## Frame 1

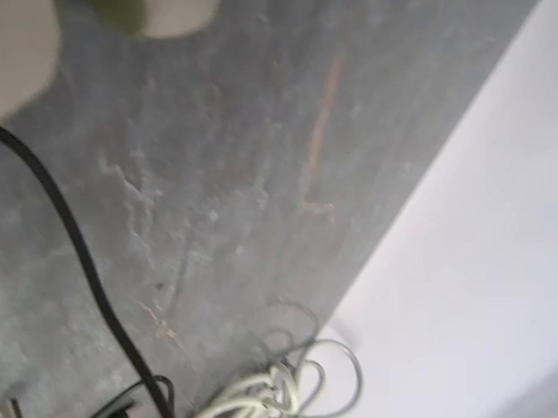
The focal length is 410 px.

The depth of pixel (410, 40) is 8.0 in.
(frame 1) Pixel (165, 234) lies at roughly 5.7 in from the camera.
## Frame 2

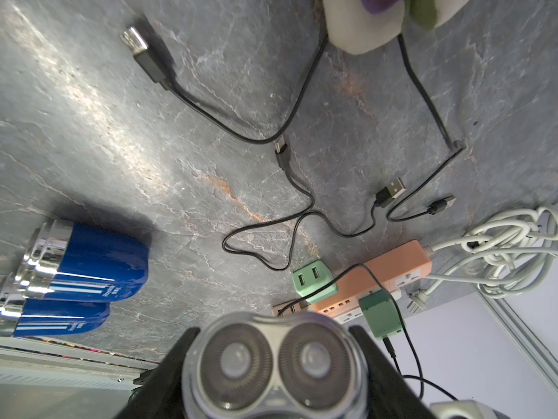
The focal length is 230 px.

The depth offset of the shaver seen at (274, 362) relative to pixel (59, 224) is -2.8 in.
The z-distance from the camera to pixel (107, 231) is 6.4 in.
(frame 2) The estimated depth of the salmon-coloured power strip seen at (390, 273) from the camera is 12.0 in.
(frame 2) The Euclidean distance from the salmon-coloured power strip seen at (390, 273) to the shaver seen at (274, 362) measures 11.1 in.
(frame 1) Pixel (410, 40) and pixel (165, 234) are 5.3 in apart.
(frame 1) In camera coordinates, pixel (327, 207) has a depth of 9.9 in.
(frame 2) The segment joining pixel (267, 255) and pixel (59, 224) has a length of 6.6 in.
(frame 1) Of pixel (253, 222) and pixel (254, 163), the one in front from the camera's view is pixel (254, 163).
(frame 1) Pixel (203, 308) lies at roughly 8.2 in from the camera.
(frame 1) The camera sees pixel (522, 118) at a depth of 14.7 in.
